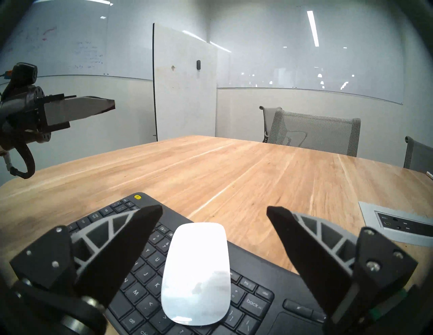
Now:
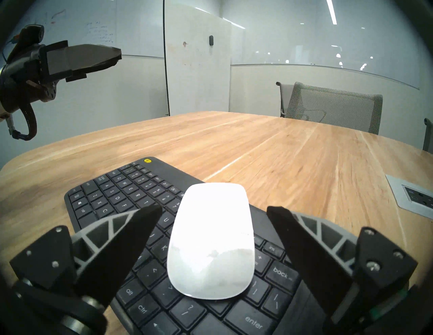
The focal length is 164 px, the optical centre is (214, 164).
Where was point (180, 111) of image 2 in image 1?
[168, 135]
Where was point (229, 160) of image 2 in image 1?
[214, 192]
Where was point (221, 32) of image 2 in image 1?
[208, 56]
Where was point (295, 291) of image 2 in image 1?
[264, 317]
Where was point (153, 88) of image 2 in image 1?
[141, 109]
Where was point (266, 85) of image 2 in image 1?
[250, 108]
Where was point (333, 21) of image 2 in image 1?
[315, 43]
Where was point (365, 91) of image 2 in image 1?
[345, 112]
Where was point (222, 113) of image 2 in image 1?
[208, 138]
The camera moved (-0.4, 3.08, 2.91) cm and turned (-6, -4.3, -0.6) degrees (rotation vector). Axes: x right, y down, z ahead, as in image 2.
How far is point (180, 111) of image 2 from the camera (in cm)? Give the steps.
In image 1: (168, 135)
Lens distortion: small
With the camera's turn undone = (168, 135) rotated by (6, 4.3, 0.6) degrees = (180, 117)
Shift in y = 117 − 111 = 6 px, too small to triangulate
Depth by eye ≈ 209.9 cm
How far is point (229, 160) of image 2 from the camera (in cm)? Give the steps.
In image 1: (214, 192)
Lens distortion: small
With the camera's turn undone = (214, 192) rotated by (6, 4.3, 0.6) degrees = (226, 175)
Shift in y = 175 − 160 = 15 px
Pixels from centre = 175 − 164 = 11 px
Depth = (focal length × move down − pixels from centre × move ahead) / shift = (164 × 3.08 − 11 × 2.91) / 15 = (505.12 − 32.01) / 15 = 473.11 / 15 = 31.5 cm
